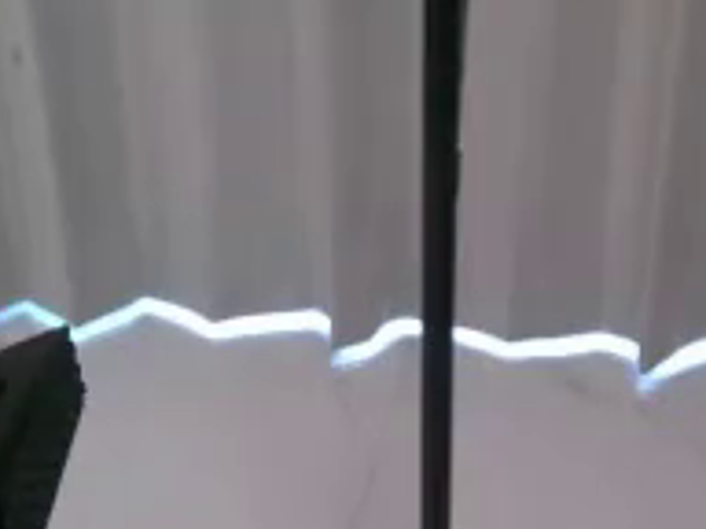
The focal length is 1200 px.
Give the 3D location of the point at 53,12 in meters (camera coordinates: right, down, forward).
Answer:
(-0.365, -0.307, 1.555)

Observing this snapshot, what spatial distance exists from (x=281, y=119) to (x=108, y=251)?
324 mm

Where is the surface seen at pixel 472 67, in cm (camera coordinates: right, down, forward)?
(15.1, -23.6, 148.3)

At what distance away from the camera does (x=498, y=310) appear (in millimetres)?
1622

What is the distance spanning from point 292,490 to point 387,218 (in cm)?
42.3

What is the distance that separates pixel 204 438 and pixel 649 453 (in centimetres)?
52.8

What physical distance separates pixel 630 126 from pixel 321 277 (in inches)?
17.75

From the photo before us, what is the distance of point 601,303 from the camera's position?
1599 mm

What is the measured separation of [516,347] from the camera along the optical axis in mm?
1606

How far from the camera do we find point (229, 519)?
1.280 m

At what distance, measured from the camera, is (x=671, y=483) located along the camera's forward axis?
1.337 meters

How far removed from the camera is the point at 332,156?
154.1cm

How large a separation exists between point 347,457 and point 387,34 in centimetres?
51.7

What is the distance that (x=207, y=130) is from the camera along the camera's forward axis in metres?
1.582

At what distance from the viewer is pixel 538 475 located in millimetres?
1356

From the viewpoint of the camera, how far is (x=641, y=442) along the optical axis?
1414 millimetres

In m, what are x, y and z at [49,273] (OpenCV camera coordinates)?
(-0.415, 0.017, 1.707)
